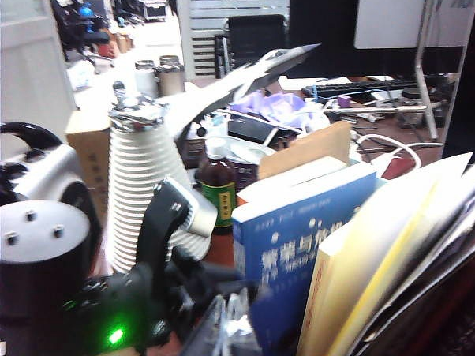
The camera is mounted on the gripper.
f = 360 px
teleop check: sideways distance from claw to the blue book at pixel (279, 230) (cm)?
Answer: 2.6 cm to the right
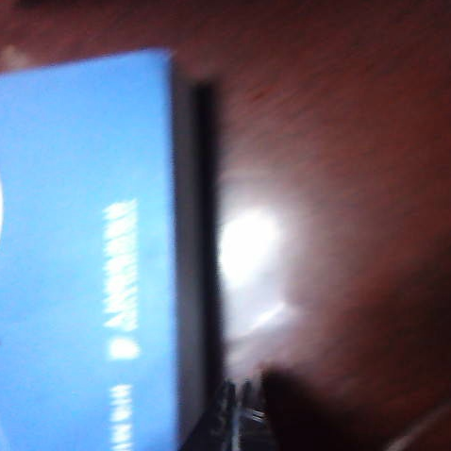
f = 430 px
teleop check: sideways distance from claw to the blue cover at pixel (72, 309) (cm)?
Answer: 4.0 cm to the left
